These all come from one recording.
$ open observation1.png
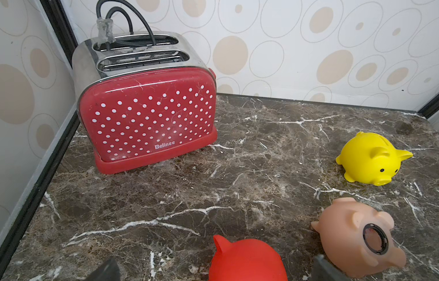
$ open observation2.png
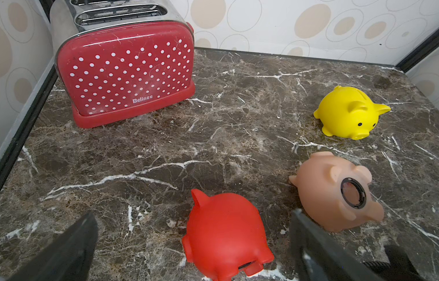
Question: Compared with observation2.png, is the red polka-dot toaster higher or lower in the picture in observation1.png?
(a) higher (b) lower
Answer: b

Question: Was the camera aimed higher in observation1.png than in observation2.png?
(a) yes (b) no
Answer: a

